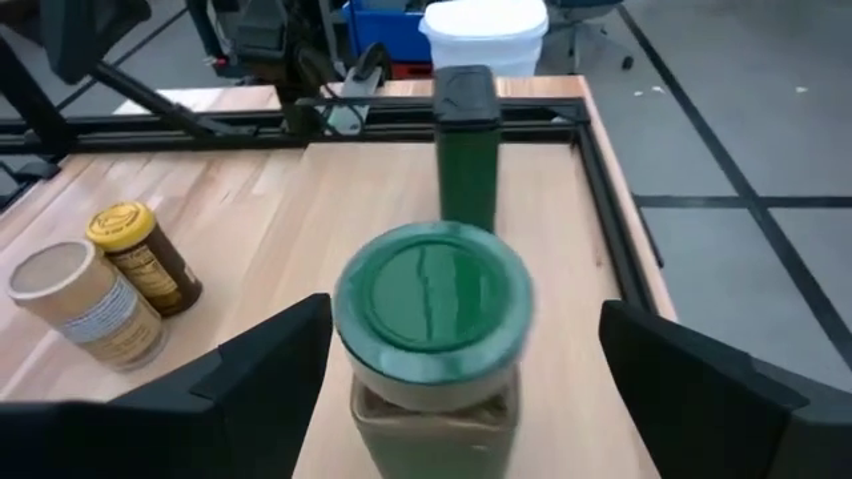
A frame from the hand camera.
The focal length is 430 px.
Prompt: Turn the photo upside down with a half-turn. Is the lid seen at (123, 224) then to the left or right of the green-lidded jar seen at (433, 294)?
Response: right

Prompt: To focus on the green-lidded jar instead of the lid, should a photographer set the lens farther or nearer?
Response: nearer

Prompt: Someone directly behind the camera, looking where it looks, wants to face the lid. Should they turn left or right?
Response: left

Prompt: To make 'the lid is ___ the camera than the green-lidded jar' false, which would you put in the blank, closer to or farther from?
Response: closer to

